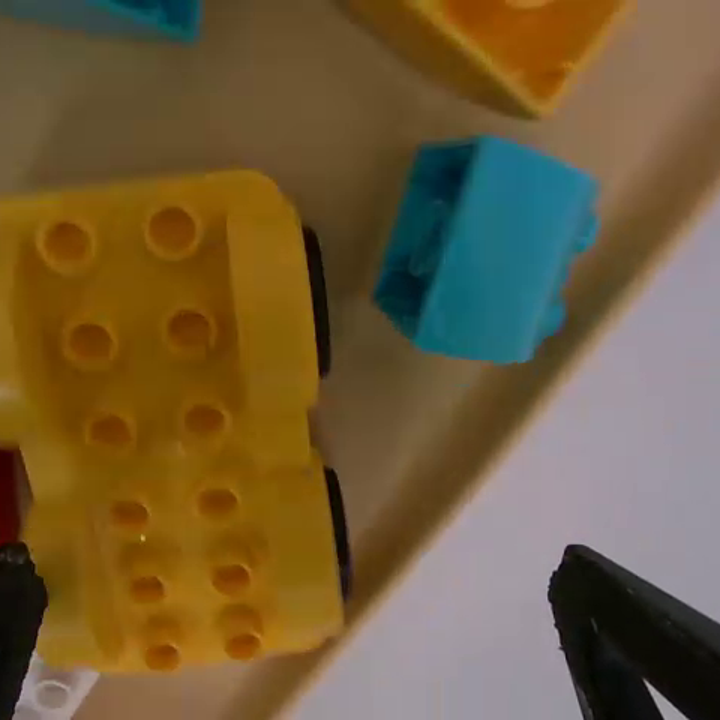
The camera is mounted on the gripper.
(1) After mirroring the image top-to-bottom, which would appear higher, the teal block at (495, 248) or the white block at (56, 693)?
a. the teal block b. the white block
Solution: b
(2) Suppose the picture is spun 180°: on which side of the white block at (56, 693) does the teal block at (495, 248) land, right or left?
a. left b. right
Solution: a
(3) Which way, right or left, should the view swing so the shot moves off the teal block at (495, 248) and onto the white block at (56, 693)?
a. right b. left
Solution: b
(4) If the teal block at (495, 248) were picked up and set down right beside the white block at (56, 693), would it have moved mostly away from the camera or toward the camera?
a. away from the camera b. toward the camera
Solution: a
